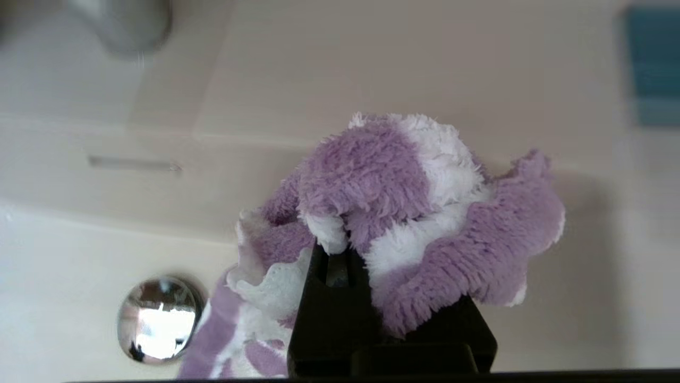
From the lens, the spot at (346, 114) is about 0.22 m away.
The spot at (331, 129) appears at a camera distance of 0.22 m.
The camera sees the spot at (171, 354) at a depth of 0.24 m.
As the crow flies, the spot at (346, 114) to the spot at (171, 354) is 0.21 m.
